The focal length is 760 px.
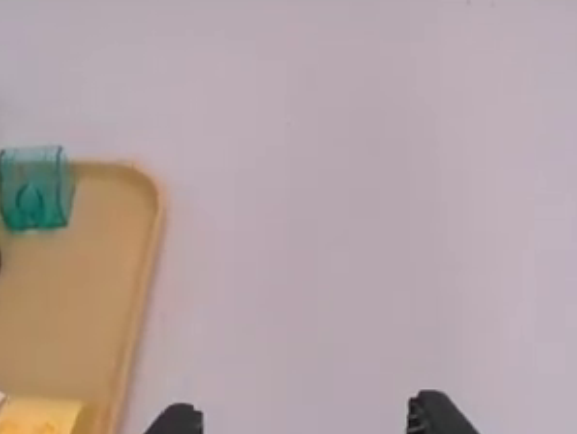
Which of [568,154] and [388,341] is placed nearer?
[388,341]

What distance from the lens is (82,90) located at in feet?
1.560

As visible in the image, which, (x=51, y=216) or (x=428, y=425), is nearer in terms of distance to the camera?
(x=428, y=425)

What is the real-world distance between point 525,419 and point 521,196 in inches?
5.03

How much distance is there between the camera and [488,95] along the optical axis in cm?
45.8

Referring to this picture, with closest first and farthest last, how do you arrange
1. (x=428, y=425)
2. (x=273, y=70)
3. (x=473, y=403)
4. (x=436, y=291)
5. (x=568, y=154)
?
(x=428, y=425) < (x=473, y=403) < (x=436, y=291) < (x=568, y=154) < (x=273, y=70)

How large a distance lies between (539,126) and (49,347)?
0.293m

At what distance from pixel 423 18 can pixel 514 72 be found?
0.260 ft

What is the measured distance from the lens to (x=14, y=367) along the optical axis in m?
0.345

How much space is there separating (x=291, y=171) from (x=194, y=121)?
7.3 centimetres

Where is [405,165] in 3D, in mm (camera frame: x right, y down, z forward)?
(66, -29, 423)

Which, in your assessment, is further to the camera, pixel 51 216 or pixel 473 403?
pixel 51 216

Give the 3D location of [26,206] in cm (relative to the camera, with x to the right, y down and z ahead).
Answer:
(-13.5, -0.6, 39.1)

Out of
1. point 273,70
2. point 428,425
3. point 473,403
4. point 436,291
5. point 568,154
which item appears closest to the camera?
point 428,425

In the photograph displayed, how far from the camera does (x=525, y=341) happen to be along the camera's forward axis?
34.8 centimetres

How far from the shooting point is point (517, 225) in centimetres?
39.2

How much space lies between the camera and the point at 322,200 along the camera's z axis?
0.408 metres

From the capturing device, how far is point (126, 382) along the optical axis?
333 millimetres

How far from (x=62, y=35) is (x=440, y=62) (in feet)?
0.843

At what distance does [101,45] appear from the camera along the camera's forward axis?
1.657 ft

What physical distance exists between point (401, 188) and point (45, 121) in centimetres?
21.8

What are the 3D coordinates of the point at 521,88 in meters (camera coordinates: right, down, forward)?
(0.145, -0.080, 0.462)

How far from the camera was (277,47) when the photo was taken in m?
0.497
